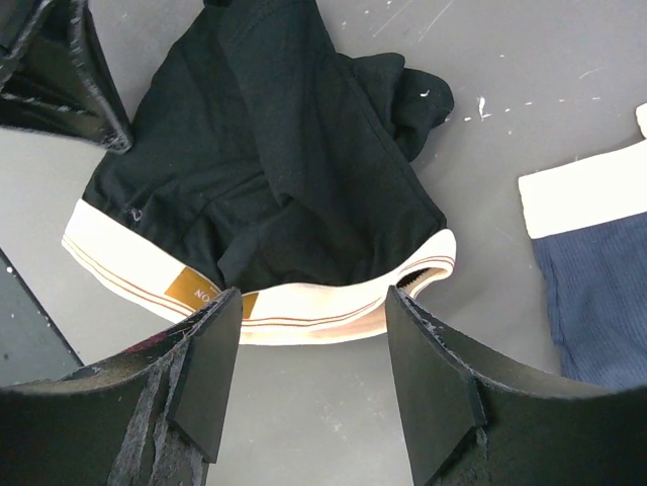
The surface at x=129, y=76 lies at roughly 27 cm from the camera.
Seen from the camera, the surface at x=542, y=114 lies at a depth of 23 cm.
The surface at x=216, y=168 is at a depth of 25 cm.
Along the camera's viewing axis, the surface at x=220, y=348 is 12 cm out.
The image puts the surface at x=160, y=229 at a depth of 26 cm.
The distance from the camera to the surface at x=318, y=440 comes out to 25 cm.
